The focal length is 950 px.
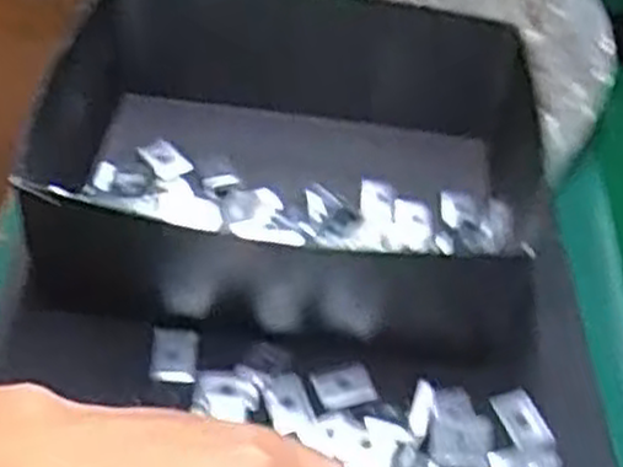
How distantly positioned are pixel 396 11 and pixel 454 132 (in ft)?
0.27

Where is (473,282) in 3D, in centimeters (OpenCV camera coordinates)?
(7.3, 2.2, 42.8)

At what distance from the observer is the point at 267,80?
59.2 centimetres

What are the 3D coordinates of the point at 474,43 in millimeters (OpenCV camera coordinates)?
(94, -109, 554)

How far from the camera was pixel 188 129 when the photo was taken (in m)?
0.60

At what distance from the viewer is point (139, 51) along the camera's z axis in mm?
570

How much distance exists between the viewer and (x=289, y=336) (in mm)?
473

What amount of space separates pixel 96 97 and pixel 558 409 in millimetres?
317

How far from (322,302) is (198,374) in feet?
0.22

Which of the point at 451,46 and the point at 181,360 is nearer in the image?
the point at 181,360

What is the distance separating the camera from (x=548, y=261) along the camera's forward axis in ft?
1.63

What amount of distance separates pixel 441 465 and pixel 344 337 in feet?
0.27

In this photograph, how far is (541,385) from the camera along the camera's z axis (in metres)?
0.45

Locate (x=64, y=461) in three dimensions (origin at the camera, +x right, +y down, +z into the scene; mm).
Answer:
(-87, 80, 331)

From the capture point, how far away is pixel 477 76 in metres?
0.56

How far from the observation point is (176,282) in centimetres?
44.4

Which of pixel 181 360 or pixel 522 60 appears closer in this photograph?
pixel 181 360

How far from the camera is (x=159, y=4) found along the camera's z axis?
21.73 inches

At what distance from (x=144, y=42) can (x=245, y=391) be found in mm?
231

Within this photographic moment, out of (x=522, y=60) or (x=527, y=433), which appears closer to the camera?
(x=527, y=433)

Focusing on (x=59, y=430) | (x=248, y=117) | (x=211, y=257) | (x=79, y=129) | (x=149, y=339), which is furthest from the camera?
(x=248, y=117)

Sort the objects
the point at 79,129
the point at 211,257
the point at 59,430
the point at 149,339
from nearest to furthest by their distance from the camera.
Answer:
the point at 59,430, the point at 211,257, the point at 149,339, the point at 79,129

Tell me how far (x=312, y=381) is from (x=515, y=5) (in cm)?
27.9
